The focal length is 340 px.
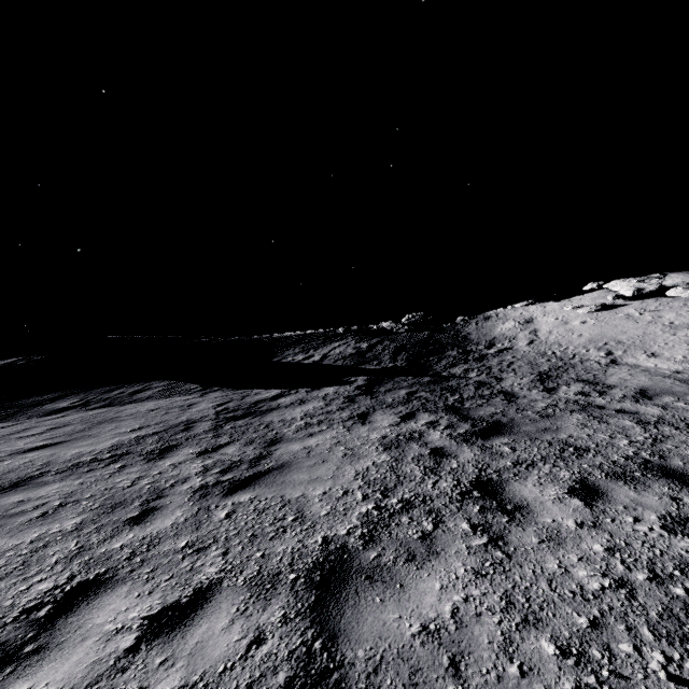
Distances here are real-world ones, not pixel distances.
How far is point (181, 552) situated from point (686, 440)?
6.74 m

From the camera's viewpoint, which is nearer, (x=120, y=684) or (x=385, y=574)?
(x=120, y=684)

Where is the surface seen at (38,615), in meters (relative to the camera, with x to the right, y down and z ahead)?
(-2.40, 2.12, 2.70)

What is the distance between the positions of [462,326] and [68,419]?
57.8 feet

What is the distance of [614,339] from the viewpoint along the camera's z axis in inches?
477

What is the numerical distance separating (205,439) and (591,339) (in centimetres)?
1338

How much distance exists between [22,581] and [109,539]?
702 millimetres

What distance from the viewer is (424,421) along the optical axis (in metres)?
7.21

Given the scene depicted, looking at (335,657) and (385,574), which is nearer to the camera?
(335,657)

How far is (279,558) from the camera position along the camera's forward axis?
10.2ft

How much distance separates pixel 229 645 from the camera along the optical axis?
2240mm

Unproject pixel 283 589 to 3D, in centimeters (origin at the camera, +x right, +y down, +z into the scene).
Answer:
(-48, 193, 271)

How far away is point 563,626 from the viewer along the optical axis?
7.11 ft

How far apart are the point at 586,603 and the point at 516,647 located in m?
0.67

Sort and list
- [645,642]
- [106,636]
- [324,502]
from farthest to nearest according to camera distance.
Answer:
[324,502] > [106,636] > [645,642]

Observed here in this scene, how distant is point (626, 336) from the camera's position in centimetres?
1210

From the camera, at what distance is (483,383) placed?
10.3m

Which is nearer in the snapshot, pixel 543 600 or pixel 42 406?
pixel 543 600

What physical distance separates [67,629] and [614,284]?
72.2ft

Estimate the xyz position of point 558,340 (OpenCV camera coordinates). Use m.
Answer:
(8.43, -0.15, 13.59)

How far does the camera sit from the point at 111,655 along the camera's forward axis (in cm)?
226

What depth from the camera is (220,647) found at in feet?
7.32

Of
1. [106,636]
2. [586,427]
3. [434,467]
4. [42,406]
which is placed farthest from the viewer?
[42,406]
